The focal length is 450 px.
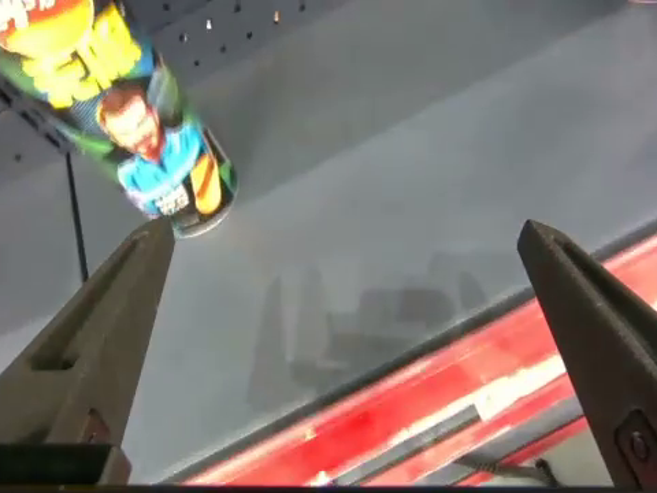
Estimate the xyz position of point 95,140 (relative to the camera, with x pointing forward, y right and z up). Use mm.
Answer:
(221, -117, 53)

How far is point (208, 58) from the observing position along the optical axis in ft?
1.20

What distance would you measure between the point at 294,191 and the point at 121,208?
0.14 meters

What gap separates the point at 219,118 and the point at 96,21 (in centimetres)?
16.6

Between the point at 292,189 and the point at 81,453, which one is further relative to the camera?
the point at 292,189

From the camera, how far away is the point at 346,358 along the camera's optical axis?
0.23 meters

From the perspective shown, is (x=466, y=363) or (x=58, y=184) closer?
(x=466, y=363)

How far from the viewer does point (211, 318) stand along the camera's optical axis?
25.9cm

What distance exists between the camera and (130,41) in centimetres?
19.9

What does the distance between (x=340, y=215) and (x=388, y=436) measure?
12.6cm

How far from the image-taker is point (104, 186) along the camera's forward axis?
342 mm

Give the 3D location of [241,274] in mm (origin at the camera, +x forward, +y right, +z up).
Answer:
(270, -53, -17)

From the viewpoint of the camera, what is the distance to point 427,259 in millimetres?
243

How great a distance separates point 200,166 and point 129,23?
83mm

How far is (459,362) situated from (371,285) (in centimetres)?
5.9

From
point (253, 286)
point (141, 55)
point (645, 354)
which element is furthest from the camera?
point (253, 286)

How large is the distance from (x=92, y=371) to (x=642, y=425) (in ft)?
0.32

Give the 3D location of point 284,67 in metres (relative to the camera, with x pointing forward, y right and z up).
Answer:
(0.361, -0.036, 0.143)

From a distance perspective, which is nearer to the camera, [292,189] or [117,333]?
[117,333]

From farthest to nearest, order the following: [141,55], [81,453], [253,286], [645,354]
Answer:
[253,286] > [141,55] > [645,354] > [81,453]

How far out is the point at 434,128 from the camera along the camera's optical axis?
11.46 inches

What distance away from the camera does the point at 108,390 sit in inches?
3.21

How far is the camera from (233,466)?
0.695 feet
